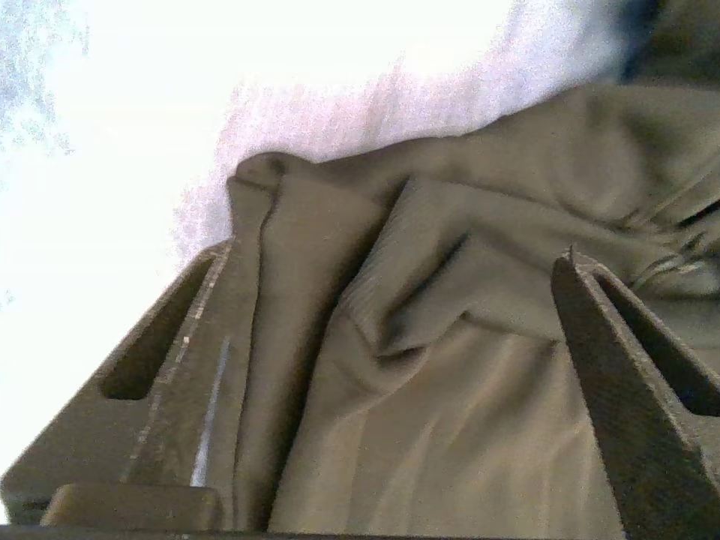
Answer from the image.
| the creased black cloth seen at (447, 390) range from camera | 8.9 in |
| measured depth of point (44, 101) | 7.1 in |
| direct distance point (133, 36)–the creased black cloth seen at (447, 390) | 7.8 in |
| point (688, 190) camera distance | 9.0 in |
